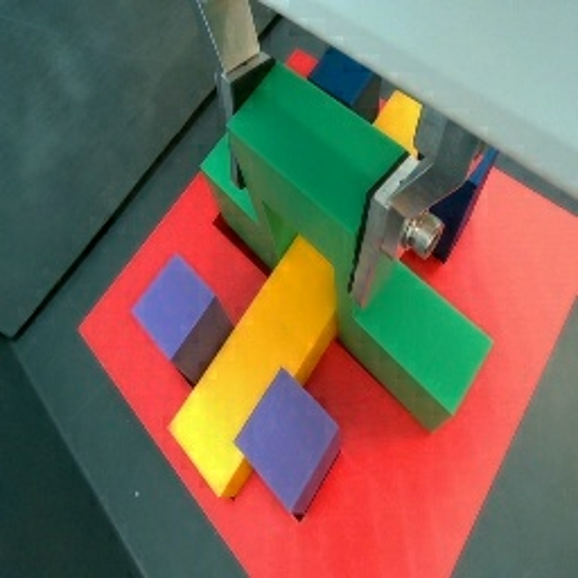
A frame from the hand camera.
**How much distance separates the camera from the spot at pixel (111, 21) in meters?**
0.305

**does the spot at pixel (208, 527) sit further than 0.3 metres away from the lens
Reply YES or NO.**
NO

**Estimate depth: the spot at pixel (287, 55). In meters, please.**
0.365

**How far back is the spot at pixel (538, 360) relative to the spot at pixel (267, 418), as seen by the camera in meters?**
0.043

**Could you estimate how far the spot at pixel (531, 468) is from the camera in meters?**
0.214

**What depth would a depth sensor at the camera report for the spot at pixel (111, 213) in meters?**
0.321

